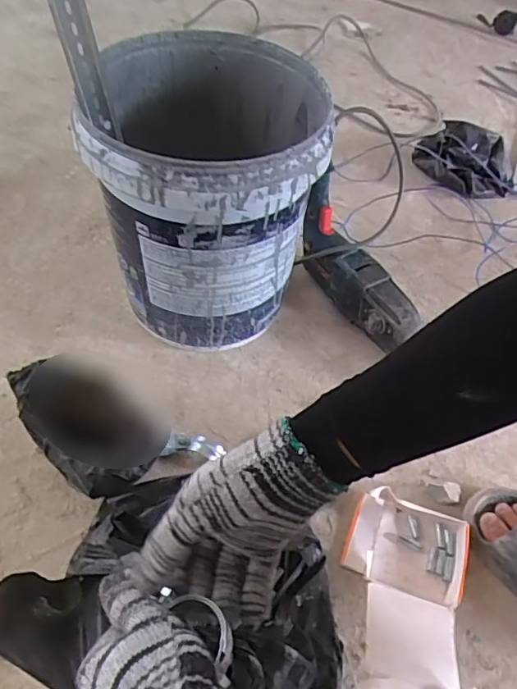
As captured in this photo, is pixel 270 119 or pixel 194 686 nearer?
pixel 194 686

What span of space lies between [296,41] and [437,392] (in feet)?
5.412

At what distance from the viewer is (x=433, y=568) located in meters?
0.645

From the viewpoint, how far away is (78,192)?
3.513 ft

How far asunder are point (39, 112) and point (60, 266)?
0.525m

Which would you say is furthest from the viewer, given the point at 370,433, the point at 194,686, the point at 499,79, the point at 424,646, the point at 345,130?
the point at 499,79

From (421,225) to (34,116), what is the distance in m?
0.908

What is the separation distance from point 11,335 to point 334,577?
595 mm

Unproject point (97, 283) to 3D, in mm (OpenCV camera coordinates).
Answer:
(-277, -105, 902)

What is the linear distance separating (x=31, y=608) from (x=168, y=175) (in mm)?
468

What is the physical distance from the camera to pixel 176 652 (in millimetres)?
300

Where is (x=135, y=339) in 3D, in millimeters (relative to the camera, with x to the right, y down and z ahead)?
(-194, -7, 831)

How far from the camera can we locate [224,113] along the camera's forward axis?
796mm

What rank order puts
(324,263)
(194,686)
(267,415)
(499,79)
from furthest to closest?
(499,79) → (324,263) → (267,415) → (194,686)

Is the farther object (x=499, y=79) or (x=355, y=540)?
(x=499, y=79)

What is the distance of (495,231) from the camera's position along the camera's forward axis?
1027 mm

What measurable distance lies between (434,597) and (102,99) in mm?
710

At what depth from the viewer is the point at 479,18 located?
187.9cm

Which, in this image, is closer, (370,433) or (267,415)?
(370,433)

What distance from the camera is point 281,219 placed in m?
0.641

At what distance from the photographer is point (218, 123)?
31.72 inches

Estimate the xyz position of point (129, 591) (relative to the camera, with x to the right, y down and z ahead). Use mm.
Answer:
(-88, 168, 356)

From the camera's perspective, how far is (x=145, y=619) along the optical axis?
0.325 metres
